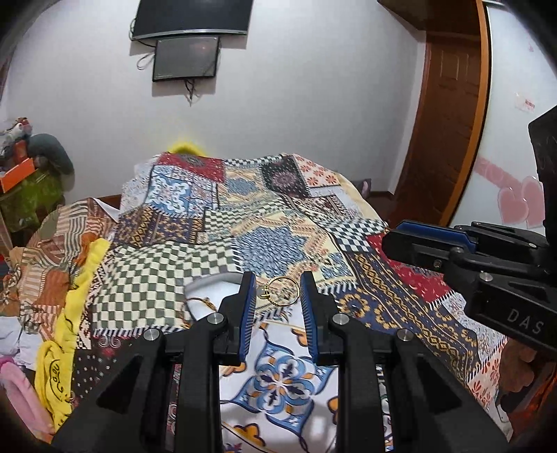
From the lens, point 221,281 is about 30 cm away.
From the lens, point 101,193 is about 116 cm away.
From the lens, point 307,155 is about 164 cm away.
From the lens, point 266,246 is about 37 cm away.
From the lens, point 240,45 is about 99 cm away.
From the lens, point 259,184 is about 75 cm away.
